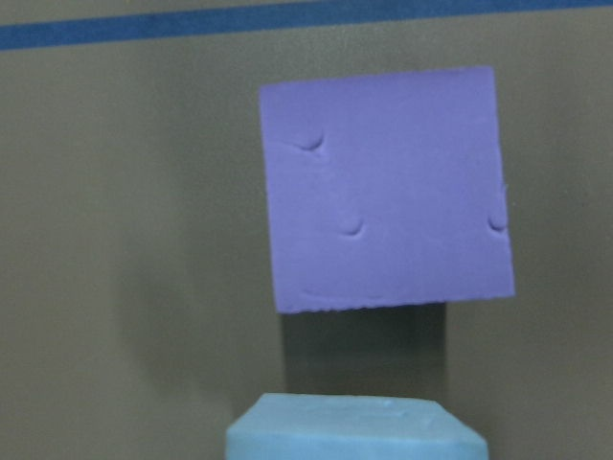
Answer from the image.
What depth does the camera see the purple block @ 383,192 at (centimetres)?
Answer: 11.3 centimeters
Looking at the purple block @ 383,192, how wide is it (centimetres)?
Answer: 6.0 centimeters
